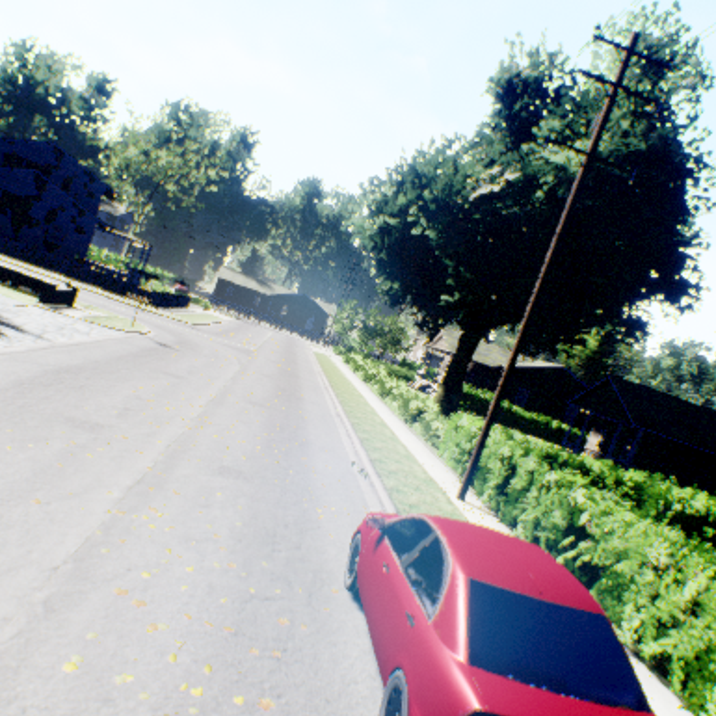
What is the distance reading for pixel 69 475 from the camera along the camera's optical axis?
311 inches

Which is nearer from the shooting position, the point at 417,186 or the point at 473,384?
the point at 417,186

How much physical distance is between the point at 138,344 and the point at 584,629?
65.3ft

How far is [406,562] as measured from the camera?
5888 mm

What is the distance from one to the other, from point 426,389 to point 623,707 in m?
54.3

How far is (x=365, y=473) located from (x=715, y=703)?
8.47 metres

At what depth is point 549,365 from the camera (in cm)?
5556

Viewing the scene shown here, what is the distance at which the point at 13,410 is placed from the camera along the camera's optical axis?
972 cm

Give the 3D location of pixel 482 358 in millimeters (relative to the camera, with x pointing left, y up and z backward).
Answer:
(-11372, -61, -55202)

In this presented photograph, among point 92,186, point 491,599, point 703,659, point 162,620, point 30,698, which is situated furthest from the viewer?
point 92,186

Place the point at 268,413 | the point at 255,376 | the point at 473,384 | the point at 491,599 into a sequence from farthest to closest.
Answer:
the point at 473,384, the point at 255,376, the point at 268,413, the point at 491,599

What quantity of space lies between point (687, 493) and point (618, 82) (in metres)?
14.0

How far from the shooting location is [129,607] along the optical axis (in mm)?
5428

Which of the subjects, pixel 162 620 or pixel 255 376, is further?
pixel 255 376

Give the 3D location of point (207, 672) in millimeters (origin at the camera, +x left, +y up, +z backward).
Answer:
(1274, -2653, -4913)

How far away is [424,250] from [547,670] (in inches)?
1399

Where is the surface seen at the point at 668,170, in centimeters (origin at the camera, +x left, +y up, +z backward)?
(-1724, 1042, -3411)

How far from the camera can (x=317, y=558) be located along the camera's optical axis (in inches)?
323

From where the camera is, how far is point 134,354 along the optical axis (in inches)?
767

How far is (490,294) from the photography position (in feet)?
115

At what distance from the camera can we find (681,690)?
802 centimetres

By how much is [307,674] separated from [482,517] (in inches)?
357

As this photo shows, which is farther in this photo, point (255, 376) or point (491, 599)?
point (255, 376)
